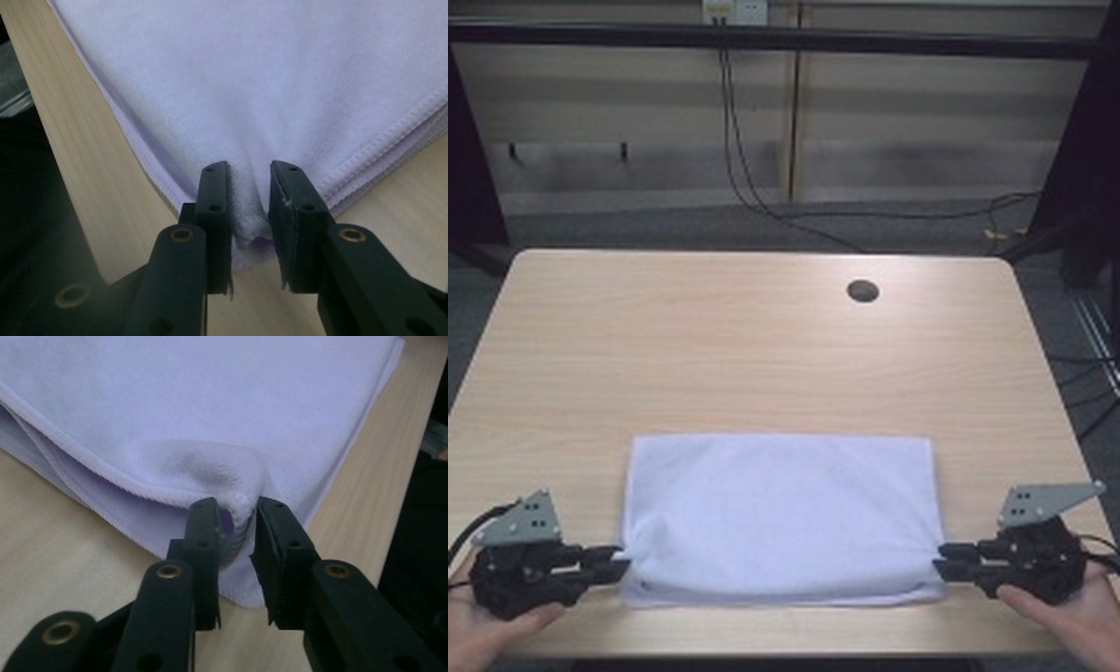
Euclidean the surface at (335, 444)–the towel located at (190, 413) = 10 cm
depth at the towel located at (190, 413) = 19 cm
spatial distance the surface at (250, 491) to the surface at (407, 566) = 22 cm
